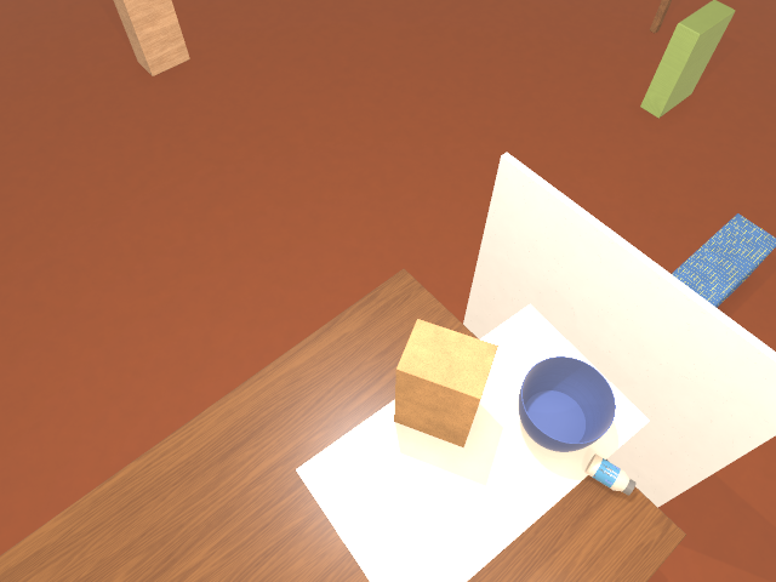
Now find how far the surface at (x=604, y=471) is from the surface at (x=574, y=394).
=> 17.3 centimeters
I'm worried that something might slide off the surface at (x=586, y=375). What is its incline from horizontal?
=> 85°
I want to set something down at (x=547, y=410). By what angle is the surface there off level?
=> 0°
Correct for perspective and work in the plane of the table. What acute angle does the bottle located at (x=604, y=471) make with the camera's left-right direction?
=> 35°
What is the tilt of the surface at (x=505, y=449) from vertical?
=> 90°
